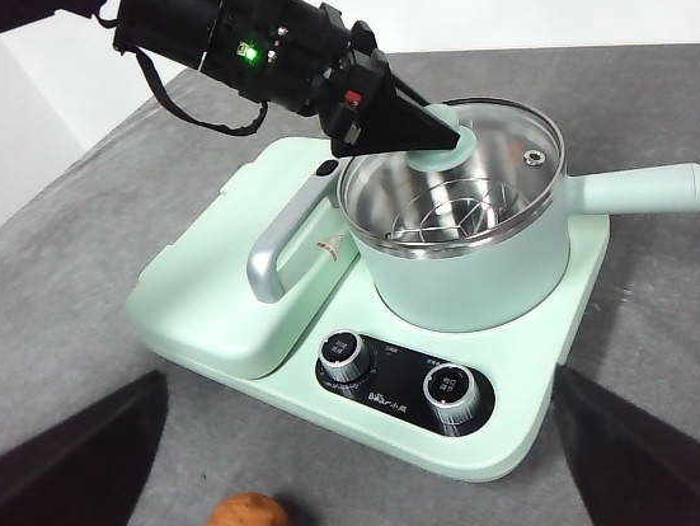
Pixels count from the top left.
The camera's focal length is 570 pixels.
Q1. Pixel (248, 215) or pixel (136, 247), farther from camera?
A1. Pixel (136, 247).

Q2. Distance of pixel (289, 385) relative to pixel (136, 247)?
A2. 374mm.

Q3. How much is the distance from pixel (116, 28) to pixel (248, 215)?
A3. 238mm.

Q4. Check if pixel (352, 9) is closer to camera than pixel (116, 28).
A4. No.

Q5. From this vantage point, how far off is pixel (546, 48)?
A5. 736mm.

